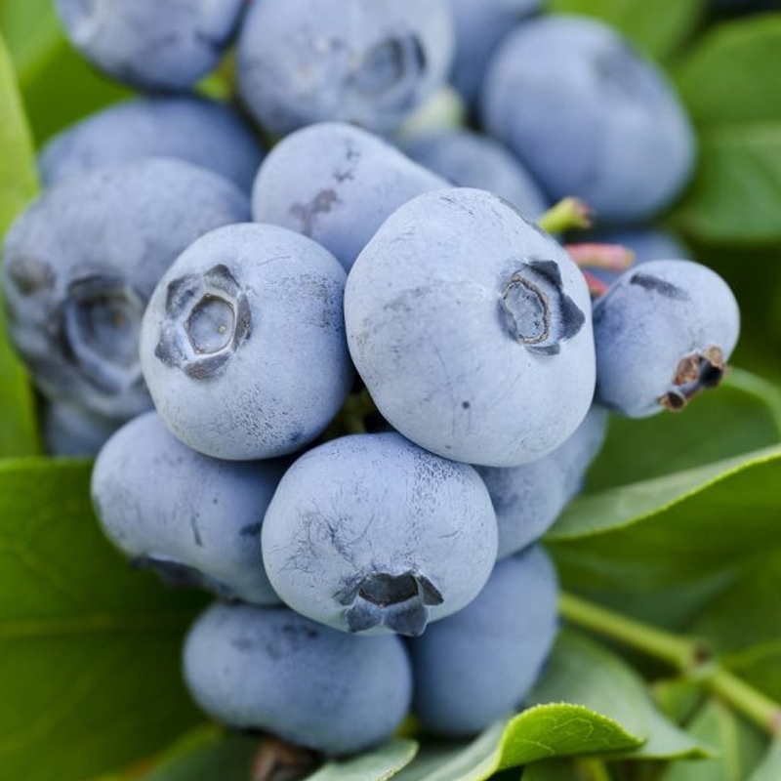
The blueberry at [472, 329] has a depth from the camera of 10.2 cm.
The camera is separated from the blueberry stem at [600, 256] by 12.1 cm.
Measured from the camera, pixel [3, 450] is 13.9 cm away.
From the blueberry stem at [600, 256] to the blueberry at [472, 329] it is 2.2 cm.
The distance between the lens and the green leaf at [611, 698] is 12.6 cm.
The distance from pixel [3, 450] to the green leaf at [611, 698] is 4.9 cm.
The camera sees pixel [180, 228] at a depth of 11.9 cm.
